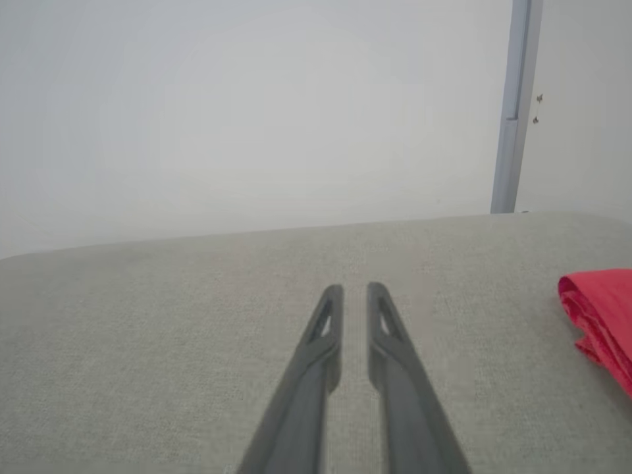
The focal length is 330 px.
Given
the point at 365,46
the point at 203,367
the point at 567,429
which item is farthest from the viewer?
the point at 365,46

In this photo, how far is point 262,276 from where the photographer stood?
38.0 centimetres

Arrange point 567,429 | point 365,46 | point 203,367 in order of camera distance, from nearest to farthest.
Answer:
point 567,429 < point 203,367 < point 365,46

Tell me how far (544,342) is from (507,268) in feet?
0.322

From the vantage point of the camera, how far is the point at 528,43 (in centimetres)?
50.5

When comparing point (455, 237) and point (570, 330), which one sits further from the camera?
point (455, 237)

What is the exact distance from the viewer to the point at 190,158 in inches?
26.16

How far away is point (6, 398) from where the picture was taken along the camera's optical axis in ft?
0.978

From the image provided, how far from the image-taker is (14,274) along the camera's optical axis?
0.567m

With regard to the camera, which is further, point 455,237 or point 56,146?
point 56,146

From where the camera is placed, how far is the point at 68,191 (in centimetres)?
72.6

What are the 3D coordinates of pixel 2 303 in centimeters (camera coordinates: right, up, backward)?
(-42.9, -9.1, -47.1)

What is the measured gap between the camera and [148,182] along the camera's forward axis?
0.698 meters

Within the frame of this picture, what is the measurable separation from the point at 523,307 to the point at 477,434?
125 millimetres

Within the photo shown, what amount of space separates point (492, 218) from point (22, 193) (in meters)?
0.930

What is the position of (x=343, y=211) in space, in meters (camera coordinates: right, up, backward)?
(0.059, 0.054, -0.680)

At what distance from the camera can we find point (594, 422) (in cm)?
17.4

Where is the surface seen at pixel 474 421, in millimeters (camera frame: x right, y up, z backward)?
(99, -115, -193)

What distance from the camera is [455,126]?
57.7 centimetres

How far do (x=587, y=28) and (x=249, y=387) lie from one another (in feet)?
2.368

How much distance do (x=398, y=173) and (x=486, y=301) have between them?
0.401m

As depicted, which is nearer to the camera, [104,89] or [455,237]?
[455,237]

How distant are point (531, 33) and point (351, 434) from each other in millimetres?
647
